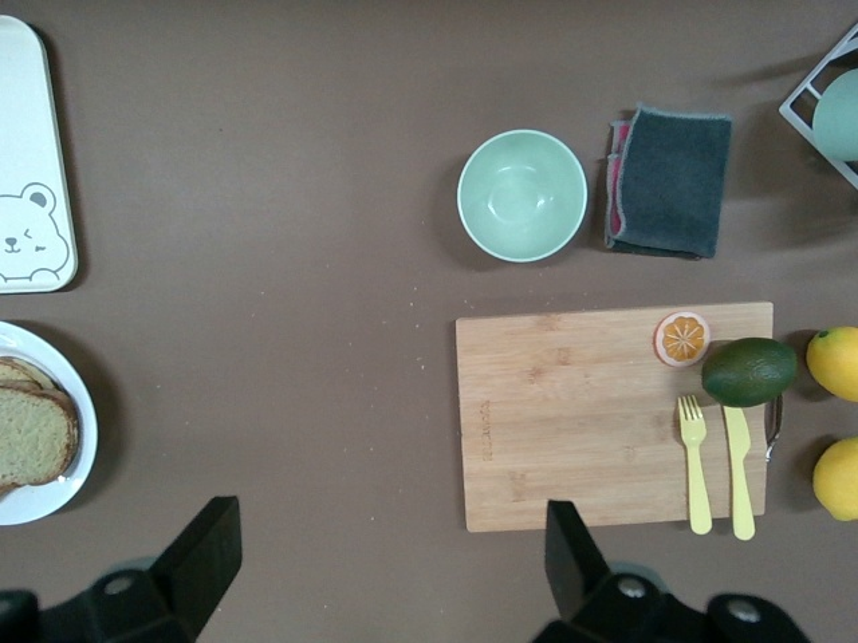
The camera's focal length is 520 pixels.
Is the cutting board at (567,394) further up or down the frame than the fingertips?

up

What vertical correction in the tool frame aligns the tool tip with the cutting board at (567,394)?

down by 5.8 cm

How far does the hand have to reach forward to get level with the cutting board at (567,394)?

approx. 37.4 cm

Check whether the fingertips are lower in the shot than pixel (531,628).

no

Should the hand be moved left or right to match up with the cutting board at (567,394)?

right

